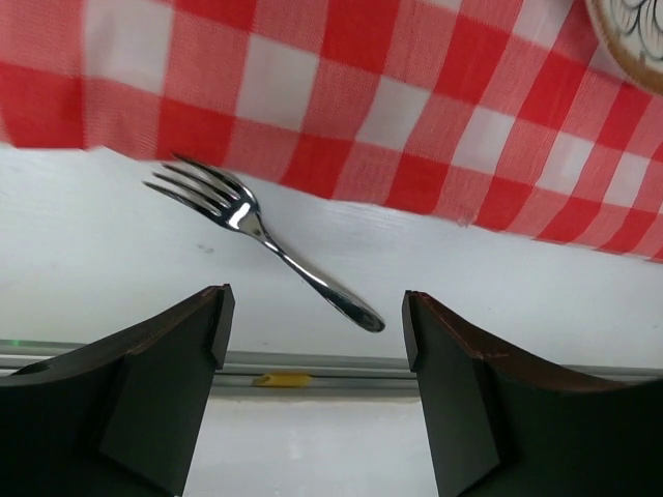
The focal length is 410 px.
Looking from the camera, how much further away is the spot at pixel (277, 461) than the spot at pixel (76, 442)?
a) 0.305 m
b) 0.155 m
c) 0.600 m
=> a) 0.305 m
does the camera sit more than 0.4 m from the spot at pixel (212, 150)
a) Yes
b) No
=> b) No
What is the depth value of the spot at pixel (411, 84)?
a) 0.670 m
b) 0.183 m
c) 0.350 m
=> b) 0.183 m
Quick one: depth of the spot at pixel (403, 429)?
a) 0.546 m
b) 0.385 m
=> b) 0.385 m
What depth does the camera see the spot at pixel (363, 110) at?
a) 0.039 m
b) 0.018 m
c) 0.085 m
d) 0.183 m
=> d) 0.183 m
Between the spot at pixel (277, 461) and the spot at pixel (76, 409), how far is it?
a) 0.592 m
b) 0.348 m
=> b) 0.348 m
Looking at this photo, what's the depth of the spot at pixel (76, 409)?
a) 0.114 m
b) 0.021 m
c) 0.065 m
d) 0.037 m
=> c) 0.065 m
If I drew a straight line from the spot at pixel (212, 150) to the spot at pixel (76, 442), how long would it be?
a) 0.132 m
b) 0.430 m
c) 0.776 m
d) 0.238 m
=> a) 0.132 m
